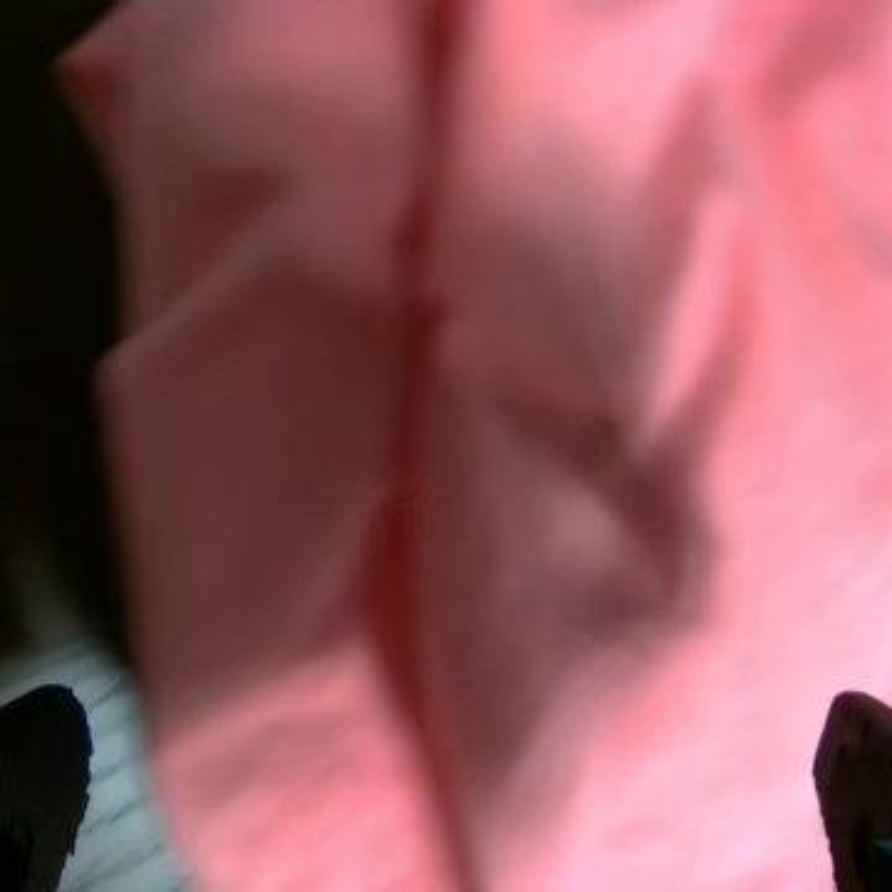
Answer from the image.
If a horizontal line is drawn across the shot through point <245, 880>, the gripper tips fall above it.
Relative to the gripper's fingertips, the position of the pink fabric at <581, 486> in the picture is higher.
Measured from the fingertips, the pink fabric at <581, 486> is 1.8 inches away.
